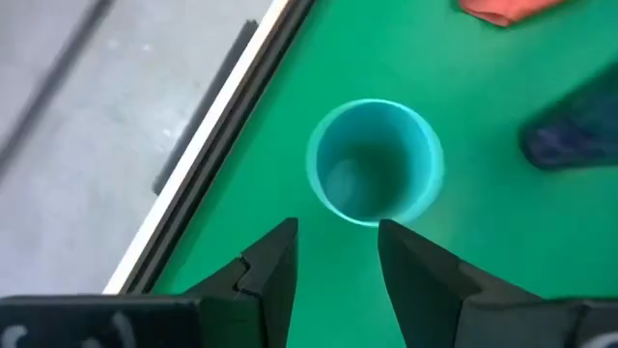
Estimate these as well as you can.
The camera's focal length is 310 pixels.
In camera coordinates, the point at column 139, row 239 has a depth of 31cm.
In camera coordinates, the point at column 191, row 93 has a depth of 127cm.
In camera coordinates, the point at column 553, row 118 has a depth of 30cm.
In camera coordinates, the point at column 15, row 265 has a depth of 123cm.
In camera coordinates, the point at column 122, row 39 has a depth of 133cm.
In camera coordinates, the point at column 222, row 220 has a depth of 32cm.
